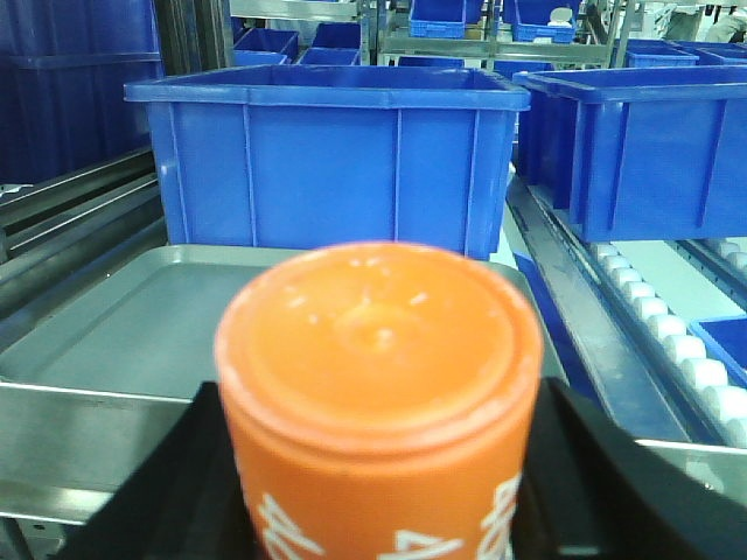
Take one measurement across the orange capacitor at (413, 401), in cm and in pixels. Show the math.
Physical size ≈ 4.1 cm
Edge pixels: (221, 401), (535, 401)
Size in pixels = 535 - 221 = 314 px
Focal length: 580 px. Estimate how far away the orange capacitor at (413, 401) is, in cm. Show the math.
Distance from the camera = focal length * physical size / size in pixels = 580 * 4.1 / 314 = 7.6 cm
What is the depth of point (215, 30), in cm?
94.0
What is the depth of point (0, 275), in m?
0.482
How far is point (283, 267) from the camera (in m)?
0.095
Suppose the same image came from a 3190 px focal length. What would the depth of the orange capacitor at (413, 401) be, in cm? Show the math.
Distance from the camera = focal length * physical size / size in pixels = 3190 * 4.1 / 314 = 41.7 cm
